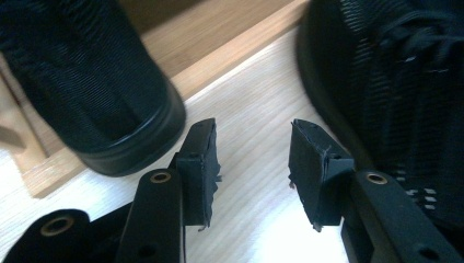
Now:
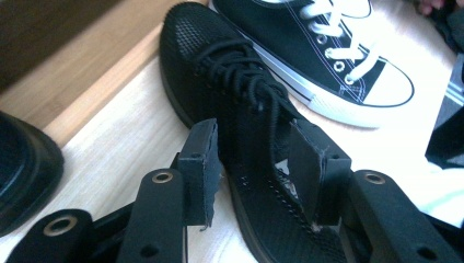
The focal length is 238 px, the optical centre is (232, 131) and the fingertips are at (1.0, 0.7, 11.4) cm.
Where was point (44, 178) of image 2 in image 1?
[172, 128]
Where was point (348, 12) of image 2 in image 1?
out of view
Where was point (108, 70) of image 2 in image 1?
[243, 33]
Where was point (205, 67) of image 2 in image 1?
[393, 39]
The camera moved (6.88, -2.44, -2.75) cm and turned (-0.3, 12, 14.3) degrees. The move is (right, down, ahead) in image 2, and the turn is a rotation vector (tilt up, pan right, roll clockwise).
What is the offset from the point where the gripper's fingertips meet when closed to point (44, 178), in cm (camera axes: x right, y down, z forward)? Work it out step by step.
Match in image 1: (172, 128)
Lens distortion: small
With the camera's turn undone = (172, 128) rotated by (0.3, -12, -14.3) degrees = (117, 149)
Disparity in x = 117 - 44 = 73 px
Pixels from centre = 117 - 232 = -115 px
Depth = (focal length * move right - pixels from centre * move ahead) / disparity = (238 * 6.88 - (-115) * (-2.75)) / 73 = (1637.44 - 316.25) / 73 = 1321.19 / 73 = 18.1 cm
Right of the camera = (x - centre x) * depth / focal length = (44 - 232) * 18.1 / 238 = -14.3 cm
Down from the camera = (y - centre y) * depth / focal length = (178 - 131) * 18.1 / 238 = 3.6 cm
Offset = (right, down, depth) - fingertips = (-14.3, 3.6, 18.1) - (1.0, 0.7, 11.4) = (-15.3, 2.9, 6.7) cm
Between the fingers? no
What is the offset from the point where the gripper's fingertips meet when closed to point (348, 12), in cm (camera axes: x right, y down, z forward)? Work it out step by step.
Match in image 1: out of view, so can't triangulate
Estimated depth ~ 26.1 cm
Right of the camera ~ 12.9 cm
Down from the camera ~ -13.2 cm
Offset = (right, down, depth) - fingertips = (12.9, -13.2, 26.1) - (1.0, 0.7, 11.4) = (11.9, -13.9, 14.7) cm
Between the fingers? no
